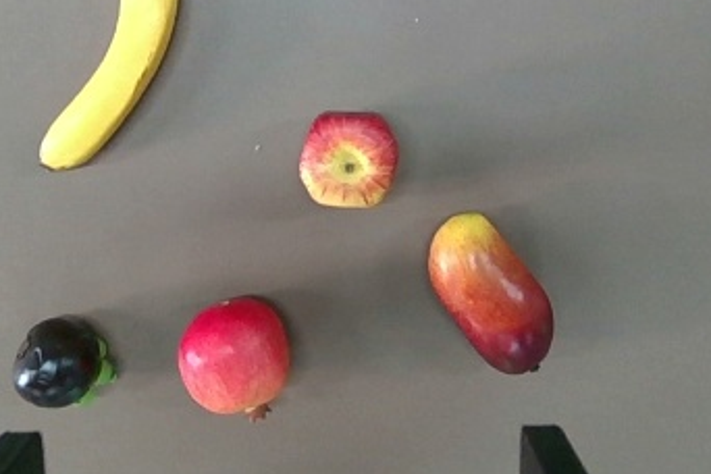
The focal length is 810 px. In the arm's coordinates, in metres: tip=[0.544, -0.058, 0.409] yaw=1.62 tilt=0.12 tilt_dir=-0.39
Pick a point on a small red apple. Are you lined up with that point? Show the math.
Small red apple: at (350, 159)
Spot straight below the gripper: (350, 130)
Error right in the image: about -0.001 m
Error up in the image: about -0.018 m
Image right, in the arm's axes = (cos(yaw), sin(yaw)) = (cos(1.62), sin(1.62)) = (-0.049, 0.999)
Image up, in the arm's axes = (-sin(yaw), cos(yaw)) = (-0.999, -0.049)
Move = error right * image right + error up * image up = -0.001 * (-0.049, 0.999) + (-0.018) * (-0.999, -0.049) = (0.018, 0.000) m
Target = tip + move = (0.544, -0.058) + (0.018, 0.000) = (0.562, -0.058) m
Length of the move = sqrt(0.018^2 + 0.000^2) = 0.018 m
Lined up (within 0.02 m)? 0.018 < 0.02, so yes
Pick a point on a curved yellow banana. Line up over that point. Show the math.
Curved yellow banana: at (117, 38)
Spot straight below the gripper: (350, 130)
Error right in the image: about -0.155 m
Error up in the image: about 0.061 m
Image right, in the arm's axes = (cos(yaw), sin(yaw)) = (cos(1.62), sin(1.62)) = (-0.049, 0.999)
Image up, in the arm's axes = (-sin(yaw), cos(yaw)) = (-0.999, -0.049)
Move = error right * image right + error up * image up = -0.155 * (-0.049, 0.999) + 0.061 * (-0.999, -0.049) = (-0.053, -0.158) m
Target = tip + move = (0.544, -0.058) + (-0.053, -0.158) = (0.491, -0.216) m
Length of the move = sqrt((-0.053)^2 + (-0.158)^2) = 0.167 m
Lined up before moving (within 0.02 m)? 0.167 >= 0.02, so no
